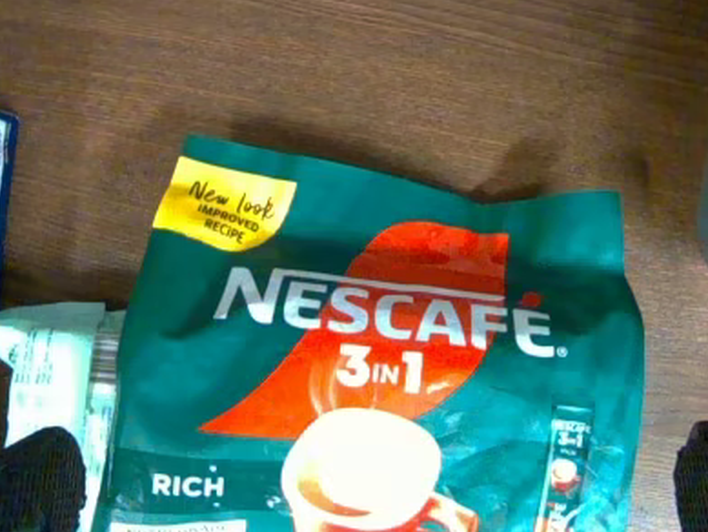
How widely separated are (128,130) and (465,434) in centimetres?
20.4

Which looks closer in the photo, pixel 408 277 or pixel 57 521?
pixel 57 521

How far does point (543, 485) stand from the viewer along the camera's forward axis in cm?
21.3

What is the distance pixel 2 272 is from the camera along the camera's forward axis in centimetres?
28.6

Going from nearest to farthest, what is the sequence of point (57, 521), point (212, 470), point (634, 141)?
point (57, 521) → point (212, 470) → point (634, 141)

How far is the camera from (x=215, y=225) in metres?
0.246

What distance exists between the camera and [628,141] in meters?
0.275

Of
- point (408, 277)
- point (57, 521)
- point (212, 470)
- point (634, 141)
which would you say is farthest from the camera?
point (634, 141)

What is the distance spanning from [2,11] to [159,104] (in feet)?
0.279

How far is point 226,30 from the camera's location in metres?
0.279

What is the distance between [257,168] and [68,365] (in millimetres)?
112

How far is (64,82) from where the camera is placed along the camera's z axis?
0.283 meters

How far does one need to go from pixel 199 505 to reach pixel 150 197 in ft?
0.462

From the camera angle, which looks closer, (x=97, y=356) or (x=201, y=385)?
(x=201, y=385)

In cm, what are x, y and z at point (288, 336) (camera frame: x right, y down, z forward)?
(-2.3, 2.5, 21.8)

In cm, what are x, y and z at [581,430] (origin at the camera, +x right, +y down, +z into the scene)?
(8.3, 6.0, 21.2)

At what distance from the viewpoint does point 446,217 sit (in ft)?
0.854

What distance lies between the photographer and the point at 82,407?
250 mm

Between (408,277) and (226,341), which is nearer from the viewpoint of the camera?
(226,341)

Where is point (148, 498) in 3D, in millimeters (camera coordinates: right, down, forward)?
(-72, 82, 215)

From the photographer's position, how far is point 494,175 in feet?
0.910

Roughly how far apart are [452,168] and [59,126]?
7.32 inches

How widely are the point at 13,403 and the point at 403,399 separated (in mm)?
158
